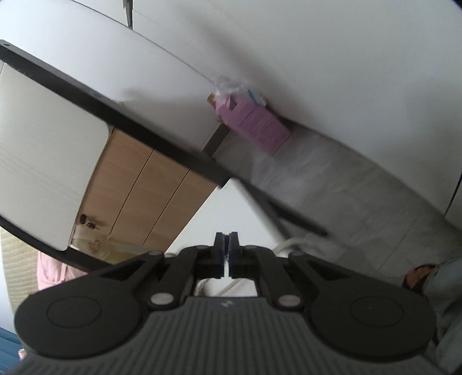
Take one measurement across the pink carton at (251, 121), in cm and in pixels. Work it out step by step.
Actual size ~ 13.2 cm
Endpoints: (241, 136), (262, 106)
Size in the image = sqrt((262 - 241)**2 + (136 - 106)**2) = 37 px
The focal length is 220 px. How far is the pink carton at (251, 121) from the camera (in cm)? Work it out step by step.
Depth = focal length * actual size / size in the image = 220 * 13.2 / 37 = 78.5 cm
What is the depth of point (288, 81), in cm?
43.9
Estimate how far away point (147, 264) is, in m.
0.08
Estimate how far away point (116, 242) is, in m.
0.84
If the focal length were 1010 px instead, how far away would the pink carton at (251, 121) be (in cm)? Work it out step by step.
Depth = focal length * actual size / size in the image = 1010 * 13.2 / 37 = 360.3 cm
